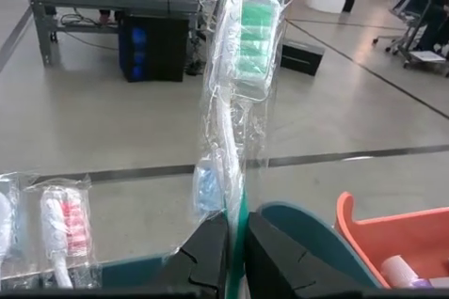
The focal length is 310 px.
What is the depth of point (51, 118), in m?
1.80
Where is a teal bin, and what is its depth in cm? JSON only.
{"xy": [296, 221], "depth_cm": 16.2}
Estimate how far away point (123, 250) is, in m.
1.18
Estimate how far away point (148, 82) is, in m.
2.34
